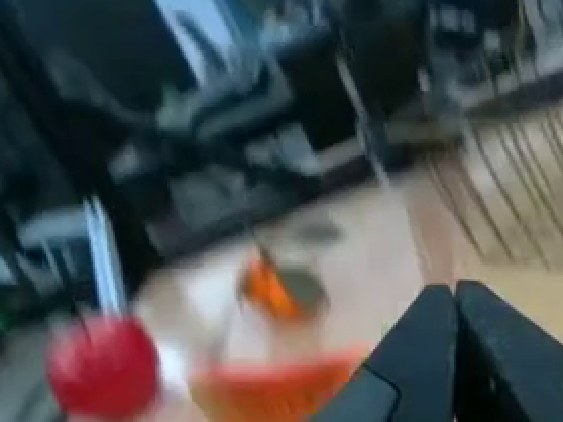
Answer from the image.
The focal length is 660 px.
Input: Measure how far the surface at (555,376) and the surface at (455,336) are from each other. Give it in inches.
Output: Around 0.7 inches
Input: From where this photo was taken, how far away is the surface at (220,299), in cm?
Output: Around 60.8 centimeters
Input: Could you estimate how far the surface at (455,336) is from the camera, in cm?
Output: Around 8.3 centimeters
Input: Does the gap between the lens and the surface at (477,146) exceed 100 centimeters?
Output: No
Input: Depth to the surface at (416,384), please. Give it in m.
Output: Around 0.069 meters
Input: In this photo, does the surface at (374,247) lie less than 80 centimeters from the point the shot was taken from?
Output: Yes
